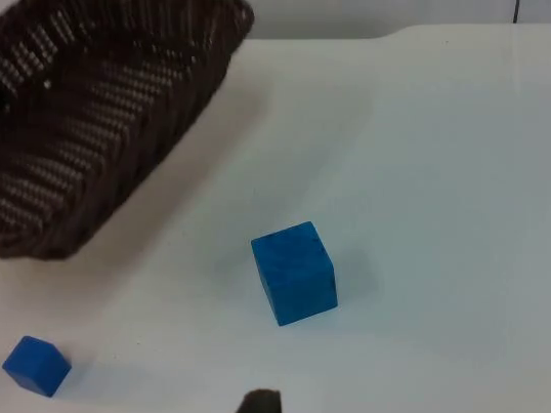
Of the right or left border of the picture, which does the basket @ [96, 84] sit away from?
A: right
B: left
A
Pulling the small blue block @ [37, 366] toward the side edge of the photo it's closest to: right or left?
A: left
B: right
A
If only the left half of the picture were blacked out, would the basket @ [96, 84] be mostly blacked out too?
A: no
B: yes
B
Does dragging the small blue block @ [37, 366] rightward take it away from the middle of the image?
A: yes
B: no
B
